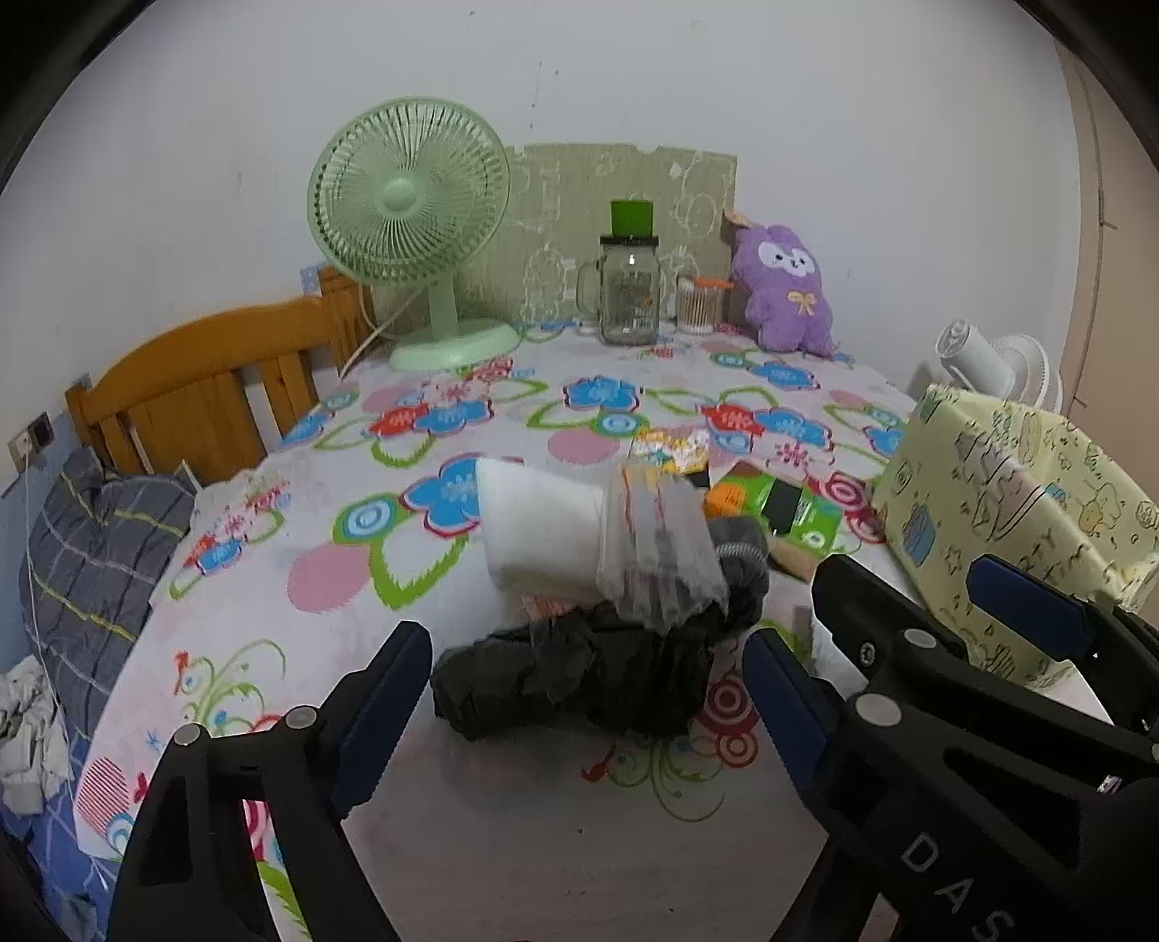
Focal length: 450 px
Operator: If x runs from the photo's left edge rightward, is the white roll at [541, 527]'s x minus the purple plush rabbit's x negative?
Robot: yes
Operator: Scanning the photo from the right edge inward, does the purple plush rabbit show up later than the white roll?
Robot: no
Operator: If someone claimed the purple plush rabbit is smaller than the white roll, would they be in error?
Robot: yes
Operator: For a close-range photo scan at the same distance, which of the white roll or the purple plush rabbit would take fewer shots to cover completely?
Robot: the white roll
